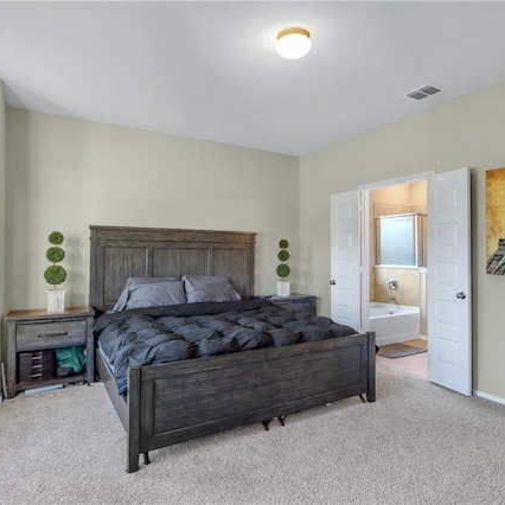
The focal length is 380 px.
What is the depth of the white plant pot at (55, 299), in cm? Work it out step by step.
Opposite edges: (56, 288), (56, 313)
True size: about 23.3 cm
Size in pixels = 313 - 288 = 25 px
Distance from the camera = focal length * true size / size in pixels = 380 * 23.3 / 25 = 354.2 cm
